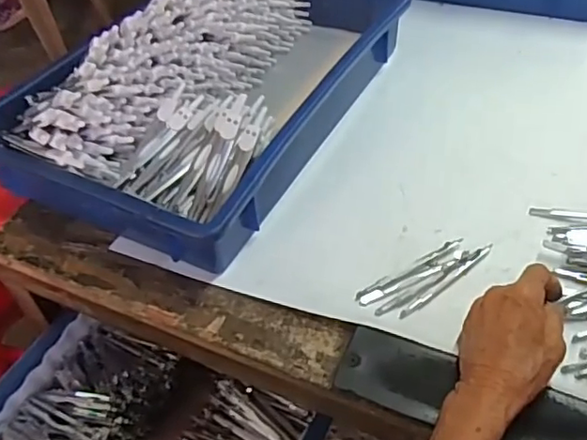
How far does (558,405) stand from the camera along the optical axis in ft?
1.342

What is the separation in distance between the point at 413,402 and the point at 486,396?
0.063m

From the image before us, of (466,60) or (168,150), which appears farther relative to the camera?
(466,60)

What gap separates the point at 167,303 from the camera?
1.680ft

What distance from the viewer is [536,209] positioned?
1.806ft

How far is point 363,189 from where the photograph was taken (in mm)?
578

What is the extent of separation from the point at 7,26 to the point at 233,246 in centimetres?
212.9

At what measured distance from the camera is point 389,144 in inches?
24.20

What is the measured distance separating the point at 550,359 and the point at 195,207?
11.78 inches

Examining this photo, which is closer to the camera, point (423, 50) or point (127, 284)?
point (127, 284)

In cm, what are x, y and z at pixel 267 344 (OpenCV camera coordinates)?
(-1.9, 9.6, 47.6)

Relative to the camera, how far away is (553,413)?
40.6cm

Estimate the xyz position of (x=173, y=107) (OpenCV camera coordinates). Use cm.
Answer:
(-11.1, -10.6, 56.7)

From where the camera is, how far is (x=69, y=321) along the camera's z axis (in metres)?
0.636

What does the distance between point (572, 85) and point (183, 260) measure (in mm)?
486

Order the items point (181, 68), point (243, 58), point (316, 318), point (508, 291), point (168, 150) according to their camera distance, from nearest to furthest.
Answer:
point (508, 291), point (316, 318), point (168, 150), point (181, 68), point (243, 58)

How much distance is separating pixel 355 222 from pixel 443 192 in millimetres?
97

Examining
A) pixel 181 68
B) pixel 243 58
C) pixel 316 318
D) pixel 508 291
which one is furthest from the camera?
pixel 243 58

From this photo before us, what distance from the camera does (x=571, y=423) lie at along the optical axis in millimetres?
401

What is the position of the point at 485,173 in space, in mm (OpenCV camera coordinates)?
(193, -47, 586)

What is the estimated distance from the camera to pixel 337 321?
1.580 feet

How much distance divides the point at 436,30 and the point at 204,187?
435 mm

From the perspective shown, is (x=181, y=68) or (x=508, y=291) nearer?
(x=508, y=291)
